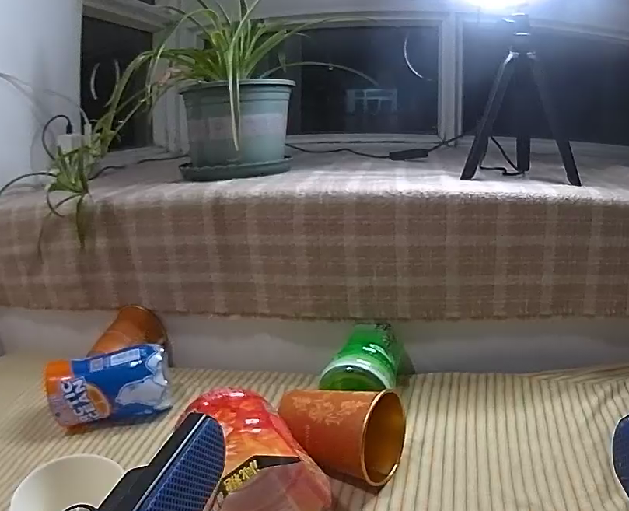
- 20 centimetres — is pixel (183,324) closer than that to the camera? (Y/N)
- N
